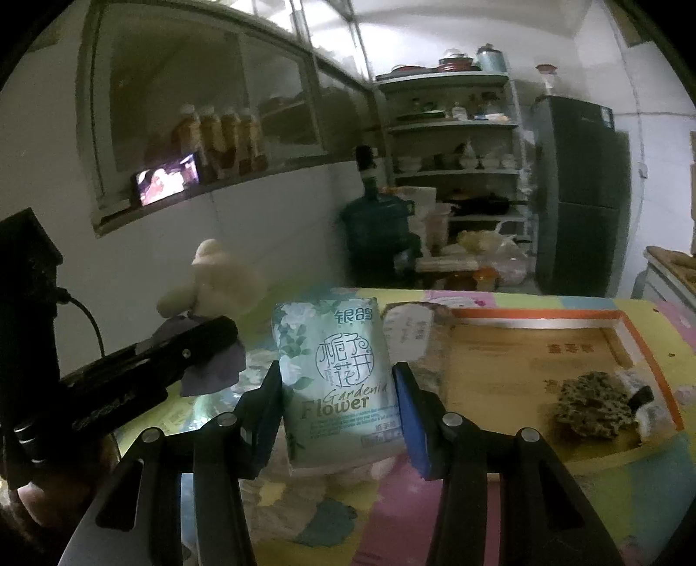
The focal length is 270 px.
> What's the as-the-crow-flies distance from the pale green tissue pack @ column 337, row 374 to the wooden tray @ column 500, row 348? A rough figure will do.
About 28 cm
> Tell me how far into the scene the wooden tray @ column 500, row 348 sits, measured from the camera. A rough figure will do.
About 29 cm
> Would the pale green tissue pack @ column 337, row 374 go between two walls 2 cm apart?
Nope
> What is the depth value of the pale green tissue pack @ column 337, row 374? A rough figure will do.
About 10 cm
